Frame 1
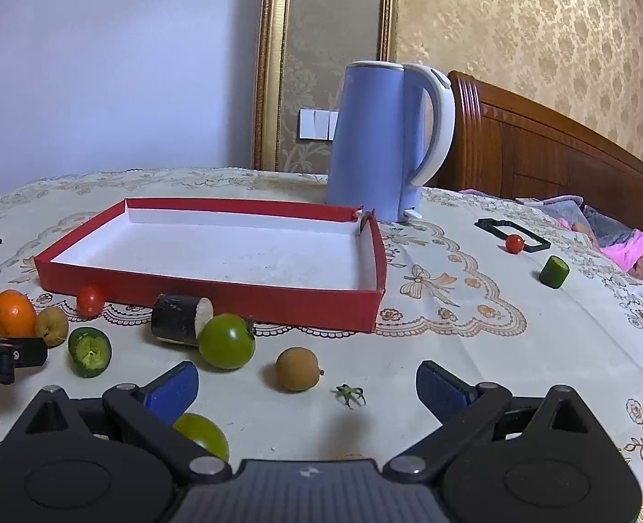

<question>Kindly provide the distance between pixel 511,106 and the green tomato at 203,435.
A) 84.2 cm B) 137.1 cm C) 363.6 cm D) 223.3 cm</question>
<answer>B</answer>
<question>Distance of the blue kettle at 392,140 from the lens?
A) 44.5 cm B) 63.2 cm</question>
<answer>A</answer>
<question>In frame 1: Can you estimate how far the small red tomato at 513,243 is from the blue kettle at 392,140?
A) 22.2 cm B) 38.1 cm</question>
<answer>A</answer>
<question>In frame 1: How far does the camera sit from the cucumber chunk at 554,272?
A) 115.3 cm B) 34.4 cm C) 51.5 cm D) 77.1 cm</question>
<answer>B</answer>
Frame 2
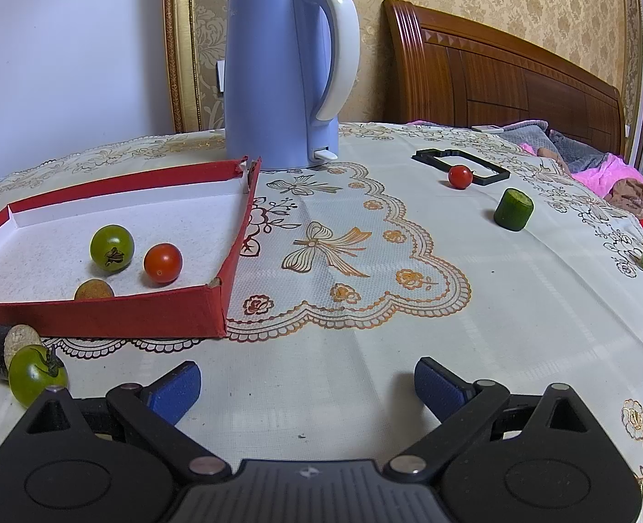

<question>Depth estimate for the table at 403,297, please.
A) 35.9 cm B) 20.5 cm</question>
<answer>B</answer>
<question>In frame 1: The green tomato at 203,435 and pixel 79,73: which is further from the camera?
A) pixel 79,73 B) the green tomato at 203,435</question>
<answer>A</answer>
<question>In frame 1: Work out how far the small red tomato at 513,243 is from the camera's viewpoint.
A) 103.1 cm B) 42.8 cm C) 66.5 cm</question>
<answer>B</answer>
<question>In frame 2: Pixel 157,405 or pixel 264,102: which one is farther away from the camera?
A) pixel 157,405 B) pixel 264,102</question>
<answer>B</answer>
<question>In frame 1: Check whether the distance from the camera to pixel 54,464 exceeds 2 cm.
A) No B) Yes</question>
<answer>B</answer>
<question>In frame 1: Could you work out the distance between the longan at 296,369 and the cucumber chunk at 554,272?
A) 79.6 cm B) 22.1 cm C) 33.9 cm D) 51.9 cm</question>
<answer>C</answer>
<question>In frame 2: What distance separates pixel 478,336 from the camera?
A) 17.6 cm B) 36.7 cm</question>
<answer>A</answer>
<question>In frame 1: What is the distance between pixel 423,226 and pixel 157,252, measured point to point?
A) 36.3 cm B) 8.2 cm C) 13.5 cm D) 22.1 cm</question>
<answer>A</answer>
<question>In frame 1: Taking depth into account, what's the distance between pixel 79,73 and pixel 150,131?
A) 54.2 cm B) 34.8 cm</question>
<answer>B</answer>
